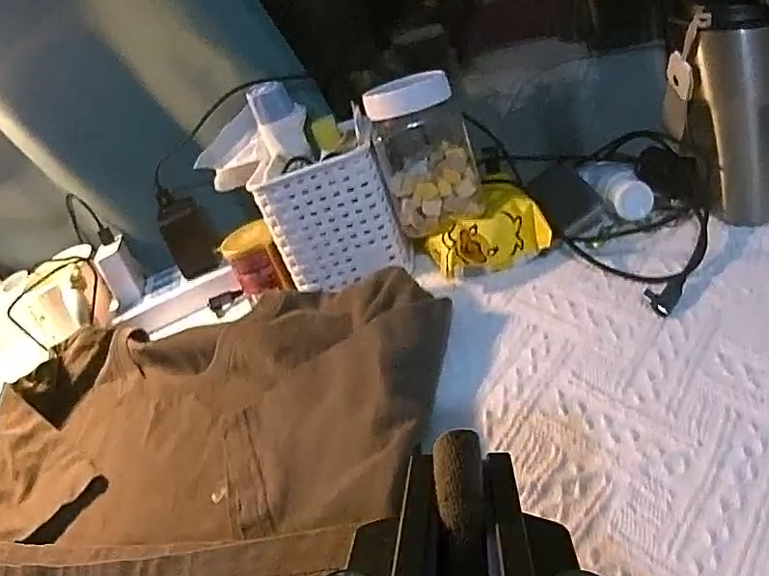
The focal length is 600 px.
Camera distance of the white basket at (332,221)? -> It's roughly 44.0 centimeters from the lens.
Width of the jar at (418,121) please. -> Roughly 6.6 centimeters.
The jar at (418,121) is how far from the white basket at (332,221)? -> 10.0 centimeters or so.
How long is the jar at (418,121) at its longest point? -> Estimated 11.3 centimeters.
